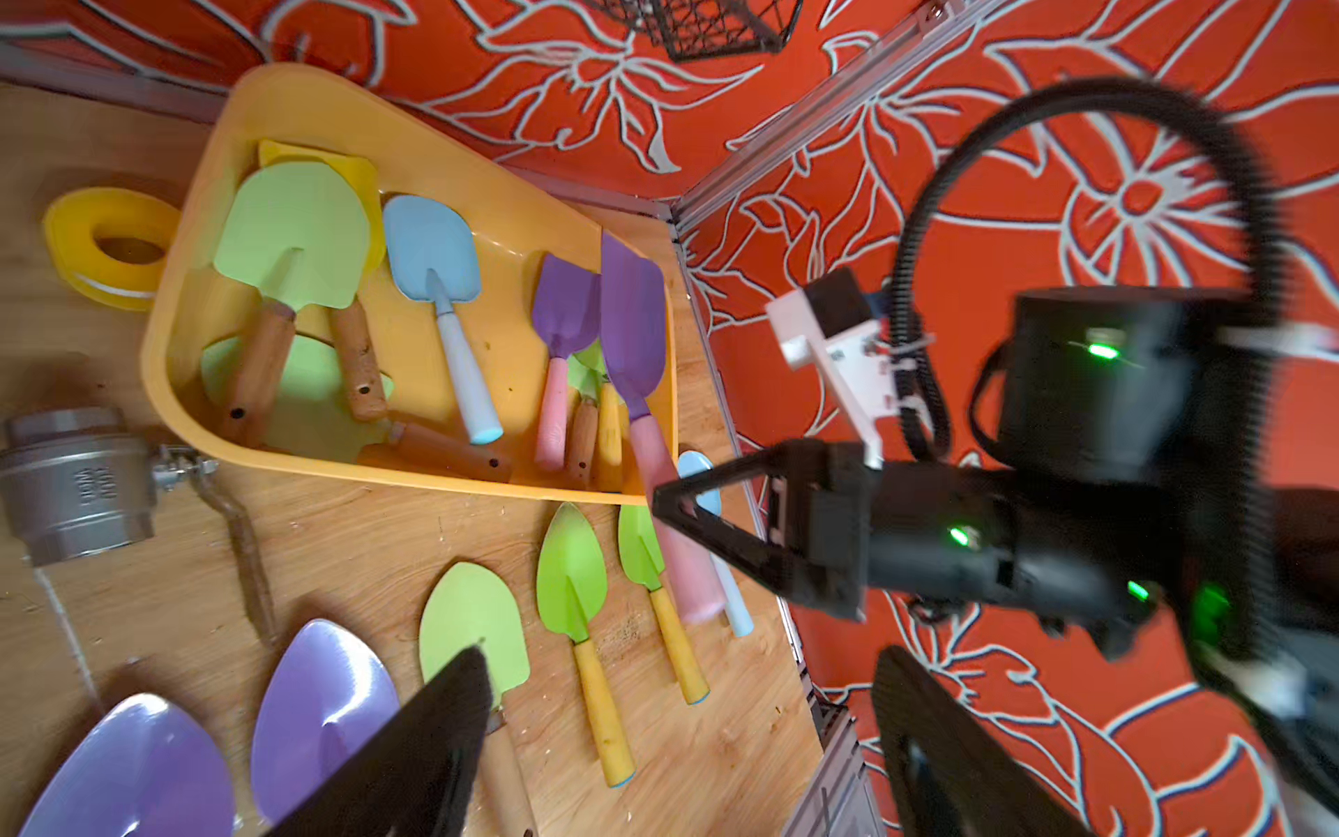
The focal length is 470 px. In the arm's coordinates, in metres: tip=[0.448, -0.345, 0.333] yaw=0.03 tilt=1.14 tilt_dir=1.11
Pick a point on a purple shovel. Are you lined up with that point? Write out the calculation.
Purple shovel: pixel (146, 782)
Going straight down, the gripper lands at: (324, 659)
Offset right in the image ≈ -0.055 m
Offset up in the image ≈ -0.048 m
Image right, in the arm's axes = (cos(yaw), sin(yaw)) = (cos(0.03), sin(0.03)) = (1.000, 0.030)
Image up, in the arm's axes = (-sin(yaw), cos(yaw)) = (-0.030, 1.000)
Move = offset right × image right + offset up × image up = -0.055 × (1.000, 0.030) + (-0.048) × (-0.030, 1.000) = (-0.054, -0.050) m
Target = tip + move = (0.448, -0.345) + (-0.054, -0.050) = (0.394, -0.395) m
Length of the move = √((-0.054)² + (-0.050)²) = 0.074 m
Lined up (within 0.02 m)? 0.074 ≥ 0.02, so no
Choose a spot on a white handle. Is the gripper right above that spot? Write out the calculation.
White handle: pixel (467, 379)
Going straight down, the gripper lands at: (324, 659)
Offset right in the image ≈ 0.036 m
Offset up in the image ≈ 0.181 m
Image right, in the arm's axes = (cos(yaw), sin(yaw)) = (cos(0.03), sin(0.03)) = (1.000, 0.030)
Image up, in the arm's axes = (-sin(yaw), cos(yaw)) = (-0.030, 1.000)
Move = offset right × image right + offset up × image up = 0.036 × (1.000, 0.030) + 0.181 × (-0.030, 1.000) = (0.031, 0.182) m
Target = tip + move = (0.448, -0.345) + (0.031, 0.182) = (0.479, -0.163) m
Length of the move = √(0.031² + 0.182²) = 0.185 m
Lined up (within 0.02 m)? 0.185 ≥ 0.02, so no
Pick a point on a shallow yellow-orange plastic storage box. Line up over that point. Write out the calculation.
Shallow yellow-orange plastic storage box: pixel (290, 102)
Going straight down, the gripper lands at: (324, 659)
Offset right in the image ≈ -0.115 m
Offset up in the image ≈ 0.300 m
Image right, in the arm's axes = (cos(yaw), sin(yaw)) = (cos(0.03), sin(0.03)) = (1.000, 0.030)
Image up, in the arm's axes = (-sin(yaw), cos(yaw)) = (-0.030, 1.000)
Move = offset right × image right + offset up × image up = -0.115 × (1.000, 0.030) + 0.300 × (-0.030, 1.000) = (-0.124, 0.297) m
Target = tip + move = (0.448, -0.345) + (-0.124, 0.297) = (0.324, -0.048) m
Length of the move = √((-0.124)² + 0.297²) = 0.322 m
Lined up before the move (within 0.02 m)? 0.322 ≥ 0.02, so no
